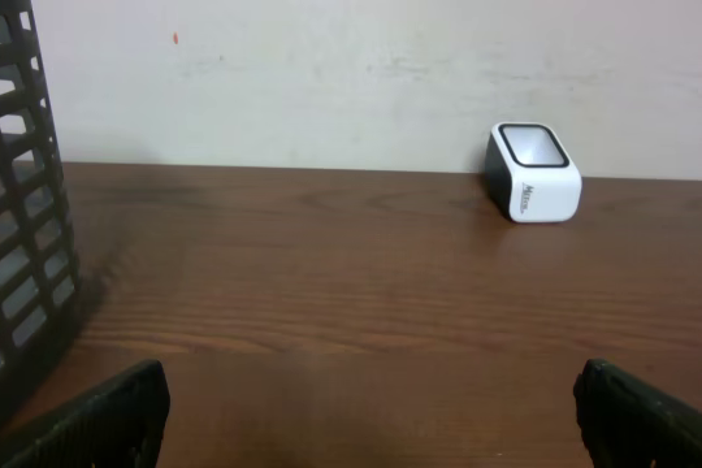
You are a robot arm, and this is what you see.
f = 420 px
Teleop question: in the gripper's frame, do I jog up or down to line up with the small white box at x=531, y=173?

down

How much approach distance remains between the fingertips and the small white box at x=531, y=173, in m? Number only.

0.38

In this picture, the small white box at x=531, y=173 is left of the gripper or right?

right

